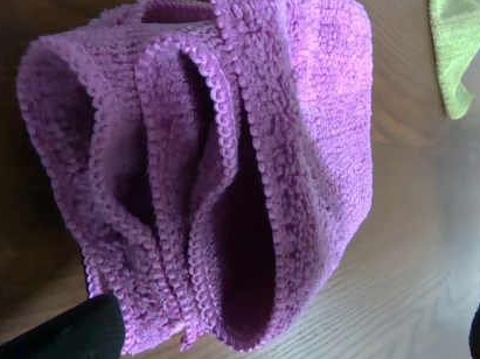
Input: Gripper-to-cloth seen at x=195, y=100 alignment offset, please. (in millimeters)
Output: Along its own axes, the gripper should go toward the cloth seen at x=195, y=100 by 23 mm to the left and 50 mm up.
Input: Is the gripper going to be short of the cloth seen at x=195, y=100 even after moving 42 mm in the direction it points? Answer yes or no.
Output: no
